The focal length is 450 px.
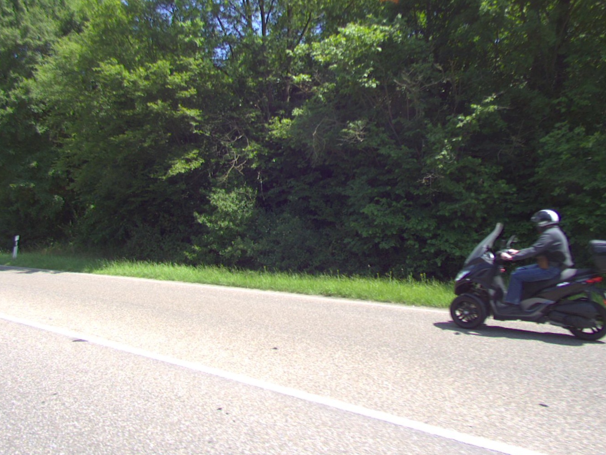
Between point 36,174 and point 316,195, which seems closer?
point 316,195

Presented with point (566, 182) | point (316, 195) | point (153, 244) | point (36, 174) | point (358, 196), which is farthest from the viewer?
point (36, 174)

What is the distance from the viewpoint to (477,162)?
12160 millimetres

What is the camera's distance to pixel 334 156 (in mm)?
15237

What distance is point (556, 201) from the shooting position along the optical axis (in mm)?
12337

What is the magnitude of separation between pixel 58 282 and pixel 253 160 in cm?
775

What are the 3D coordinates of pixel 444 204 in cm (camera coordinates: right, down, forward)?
(391, -64, 1280)

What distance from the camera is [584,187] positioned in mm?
12601

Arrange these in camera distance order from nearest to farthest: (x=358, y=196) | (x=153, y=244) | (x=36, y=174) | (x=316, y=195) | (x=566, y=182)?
(x=566, y=182), (x=358, y=196), (x=316, y=195), (x=153, y=244), (x=36, y=174)

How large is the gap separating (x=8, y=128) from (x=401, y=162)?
19192mm

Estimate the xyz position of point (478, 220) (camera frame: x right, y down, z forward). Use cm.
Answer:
(463, -20, 1227)

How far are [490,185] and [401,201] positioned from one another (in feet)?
9.78

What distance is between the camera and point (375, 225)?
41.8ft

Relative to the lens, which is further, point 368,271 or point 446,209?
point 368,271

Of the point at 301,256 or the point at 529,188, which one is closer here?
the point at 529,188

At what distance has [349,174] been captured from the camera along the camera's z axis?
14854 mm

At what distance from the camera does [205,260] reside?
15962 mm

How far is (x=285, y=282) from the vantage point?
10.7 meters

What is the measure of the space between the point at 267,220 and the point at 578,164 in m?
9.24

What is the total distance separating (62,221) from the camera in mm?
25534

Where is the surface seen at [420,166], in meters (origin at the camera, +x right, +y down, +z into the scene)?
(3.21, -1.62, 12.57)

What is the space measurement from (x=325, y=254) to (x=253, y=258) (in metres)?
2.30

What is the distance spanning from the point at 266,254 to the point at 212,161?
689 cm
